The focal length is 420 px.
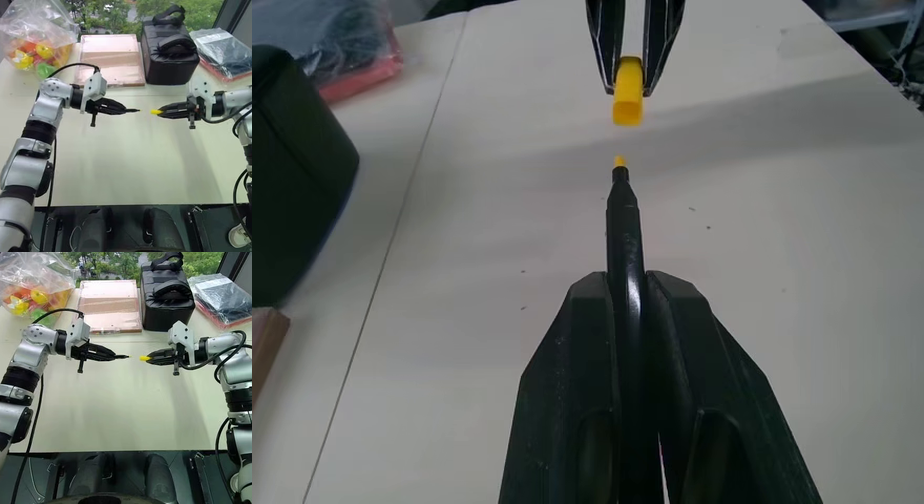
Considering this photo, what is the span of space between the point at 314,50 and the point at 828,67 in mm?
494

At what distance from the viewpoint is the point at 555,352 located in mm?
69

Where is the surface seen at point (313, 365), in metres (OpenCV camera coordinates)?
(-0.169, 0.069, 0.252)

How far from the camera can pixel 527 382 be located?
0.07m

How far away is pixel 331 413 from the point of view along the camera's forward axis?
0.23m

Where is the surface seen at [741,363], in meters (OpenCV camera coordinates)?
(0.024, 0.018, 0.066)

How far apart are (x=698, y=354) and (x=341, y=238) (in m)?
0.33

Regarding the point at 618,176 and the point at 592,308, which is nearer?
the point at 592,308

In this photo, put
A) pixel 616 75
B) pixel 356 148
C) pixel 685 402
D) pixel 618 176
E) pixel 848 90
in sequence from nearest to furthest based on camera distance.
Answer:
pixel 685 402, pixel 618 176, pixel 616 75, pixel 848 90, pixel 356 148

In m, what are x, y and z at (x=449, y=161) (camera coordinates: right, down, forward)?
(-0.120, -0.079, 0.359)

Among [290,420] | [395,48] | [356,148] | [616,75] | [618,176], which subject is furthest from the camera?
[395,48]

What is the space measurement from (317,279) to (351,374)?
94 millimetres

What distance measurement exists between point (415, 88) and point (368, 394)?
0.36 m

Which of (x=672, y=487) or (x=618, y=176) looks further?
(x=618, y=176)

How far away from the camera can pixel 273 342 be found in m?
0.26

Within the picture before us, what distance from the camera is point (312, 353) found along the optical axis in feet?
0.84

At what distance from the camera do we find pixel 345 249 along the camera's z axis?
0.31m

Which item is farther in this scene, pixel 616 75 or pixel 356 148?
pixel 356 148

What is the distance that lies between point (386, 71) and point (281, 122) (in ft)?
0.72

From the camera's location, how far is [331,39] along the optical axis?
433mm

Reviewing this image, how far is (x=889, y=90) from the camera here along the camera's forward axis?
0.31m

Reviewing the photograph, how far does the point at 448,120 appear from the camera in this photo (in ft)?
1.32

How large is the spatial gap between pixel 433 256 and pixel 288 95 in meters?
0.16
